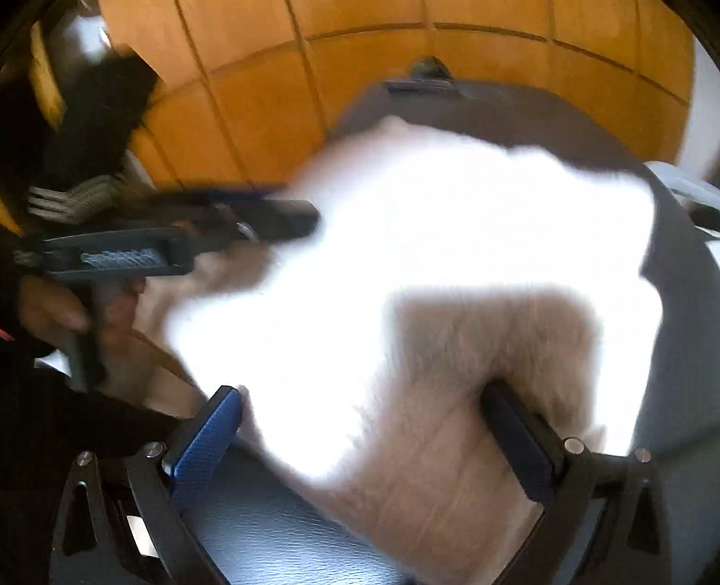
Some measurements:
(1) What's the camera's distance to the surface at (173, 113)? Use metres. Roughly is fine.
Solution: I'd estimate 0.74 metres.
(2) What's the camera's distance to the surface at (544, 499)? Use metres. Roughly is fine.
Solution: I'd estimate 0.06 metres.
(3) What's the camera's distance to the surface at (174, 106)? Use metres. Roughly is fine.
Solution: I'd estimate 0.72 metres.
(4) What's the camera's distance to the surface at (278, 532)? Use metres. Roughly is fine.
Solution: I'd estimate 0.10 metres.
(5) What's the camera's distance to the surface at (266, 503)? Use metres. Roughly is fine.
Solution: I'd estimate 0.11 metres.
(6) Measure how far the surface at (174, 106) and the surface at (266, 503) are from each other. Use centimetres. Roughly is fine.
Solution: It comes to 117 centimetres.
